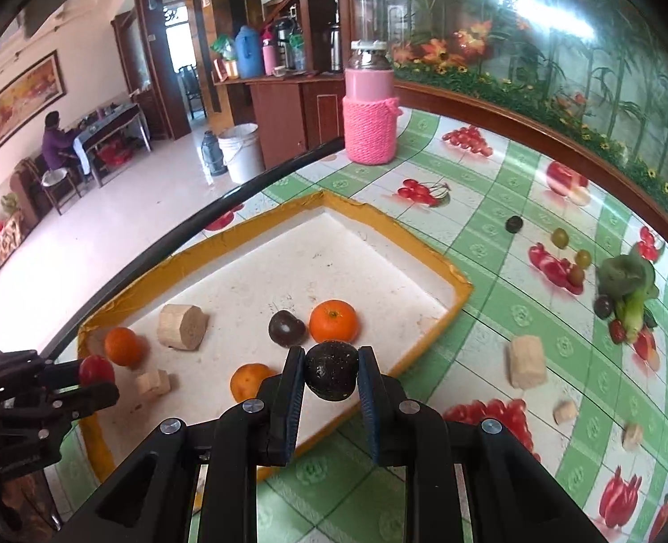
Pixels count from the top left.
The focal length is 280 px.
(1) Give the depth of the glossy fruit-print tablecloth near (486, 298) relative to the camera. No need to be exact.
Solution: Around 222 mm.
(2) The spot at pixel (469, 230) vs the spot at pixel (323, 392), which is nearer the lens?
Solution: The spot at pixel (323, 392) is closer to the camera.
(3) Measure the spot at pixel (234, 176) to the glossy fruit-print tablecloth near (486, 298), straight line. No need to be exact.
Solution: Roughly 1925 mm in a straight line.
(4) Which has the larger distance to the camera, the spot at pixel (219, 491) or the spot at pixel (234, 176)?
Solution: That's the spot at pixel (234, 176).
(5) what is distance between the spot at pixel (469, 230) and the spot at pixel (219, 491)
No need to be exact.
Solution: It's about 317 mm.
(6) For the log: distance between the spot at pixel (323, 392) and the spot at pixel (358, 189)? No need to be exact.
Solution: Roughly 283 mm in a straight line.
